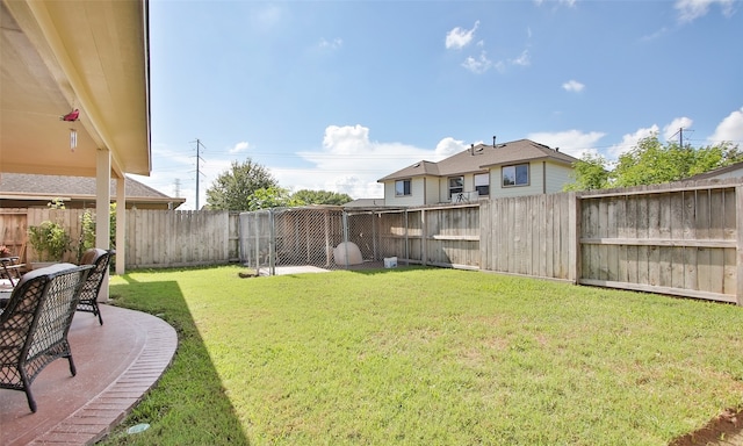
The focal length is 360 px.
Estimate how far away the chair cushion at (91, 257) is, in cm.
443.2
